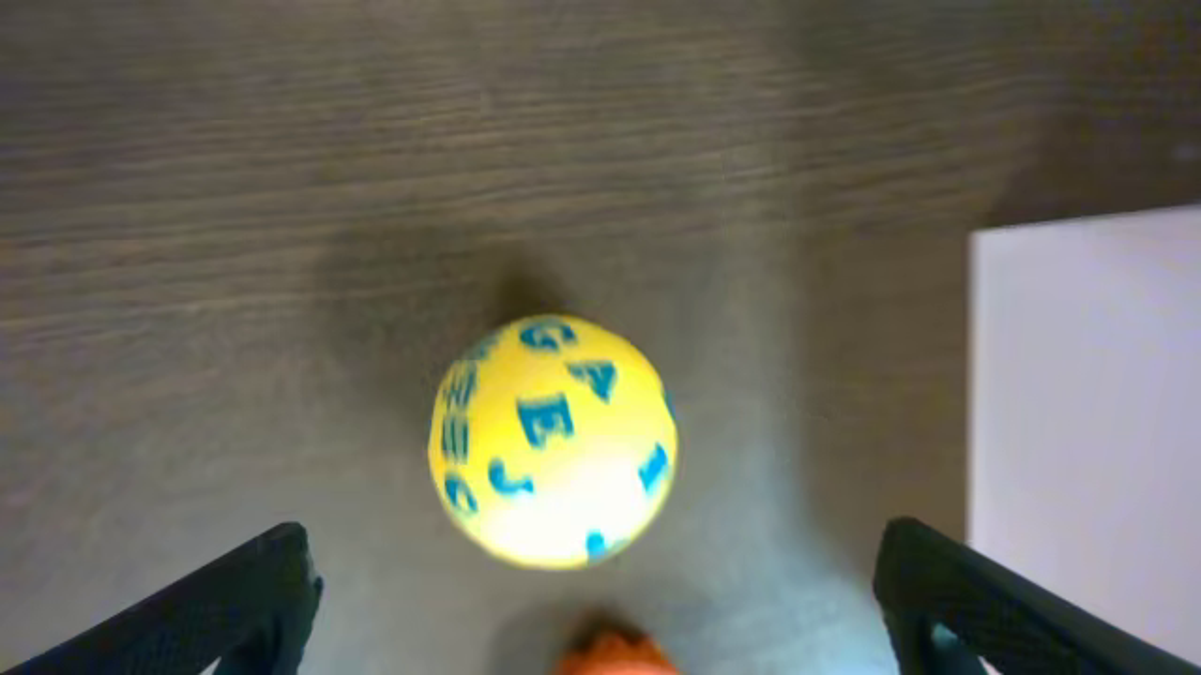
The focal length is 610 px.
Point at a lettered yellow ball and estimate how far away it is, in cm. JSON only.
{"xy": [552, 432], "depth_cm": 13.7}
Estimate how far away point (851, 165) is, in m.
0.210
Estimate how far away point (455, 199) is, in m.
0.190
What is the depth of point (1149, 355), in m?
0.160
